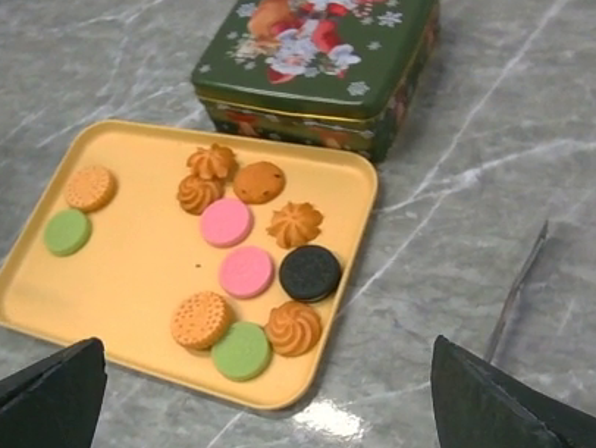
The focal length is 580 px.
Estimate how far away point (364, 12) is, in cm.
46.5
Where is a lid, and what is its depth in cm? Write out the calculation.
Location: (320, 37)
Endpoints: (217, 33), (420, 40)
Apparent size = √((420 - 217)² + (40 - 33)²) = 203 px
Actual size ≈ 17.3 cm
Distance from the camera = focal length · actual size / apparent size = 580 · 17.3 / 203 = 49.4 cm
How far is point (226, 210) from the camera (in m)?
0.485
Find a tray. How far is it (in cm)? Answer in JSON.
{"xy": [115, 293], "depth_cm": 48.5}
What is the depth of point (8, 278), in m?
0.517
